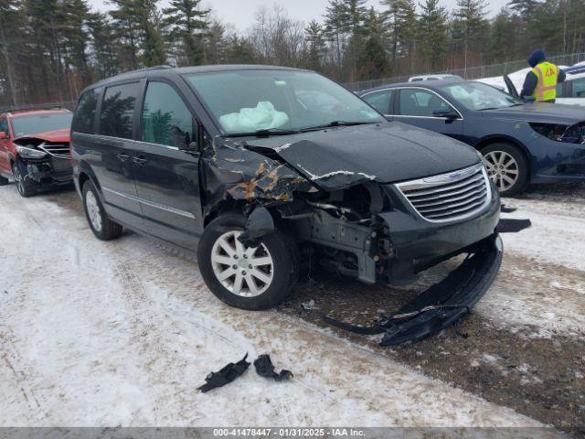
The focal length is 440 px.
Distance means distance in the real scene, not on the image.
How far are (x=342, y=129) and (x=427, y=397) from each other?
2100 mm

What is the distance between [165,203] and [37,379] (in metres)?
1.68

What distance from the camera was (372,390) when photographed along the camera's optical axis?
7.95 feet

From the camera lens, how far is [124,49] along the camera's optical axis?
1630 inches

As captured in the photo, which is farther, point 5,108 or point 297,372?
point 5,108

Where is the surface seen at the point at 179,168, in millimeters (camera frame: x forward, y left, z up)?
(3600, 918, 412)

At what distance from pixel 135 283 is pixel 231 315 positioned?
126 centimetres

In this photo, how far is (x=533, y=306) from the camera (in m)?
3.15

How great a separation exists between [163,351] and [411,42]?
51.9 meters

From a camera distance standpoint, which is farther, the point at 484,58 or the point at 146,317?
the point at 484,58

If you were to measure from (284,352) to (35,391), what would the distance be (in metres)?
1.50

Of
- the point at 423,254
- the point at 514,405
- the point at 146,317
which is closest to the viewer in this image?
the point at 514,405

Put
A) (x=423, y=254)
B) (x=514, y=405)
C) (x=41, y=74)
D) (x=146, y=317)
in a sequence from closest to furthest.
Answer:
1. (x=514, y=405)
2. (x=423, y=254)
3. (x=146, y=317)
4. (x=41, y=74)

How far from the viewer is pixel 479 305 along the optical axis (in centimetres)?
321

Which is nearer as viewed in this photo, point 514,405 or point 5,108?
point 514,405

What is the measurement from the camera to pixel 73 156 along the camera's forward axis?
5.73m

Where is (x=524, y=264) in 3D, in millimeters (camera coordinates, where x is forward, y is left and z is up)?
(3881, -2030, -396)

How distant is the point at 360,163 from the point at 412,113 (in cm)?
464

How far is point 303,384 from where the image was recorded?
252 centimetres

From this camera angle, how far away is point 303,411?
2316 millimetres

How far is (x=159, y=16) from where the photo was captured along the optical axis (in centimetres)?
4166

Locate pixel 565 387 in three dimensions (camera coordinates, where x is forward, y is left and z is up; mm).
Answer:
(2334, -1438, -884)

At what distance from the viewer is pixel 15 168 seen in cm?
904
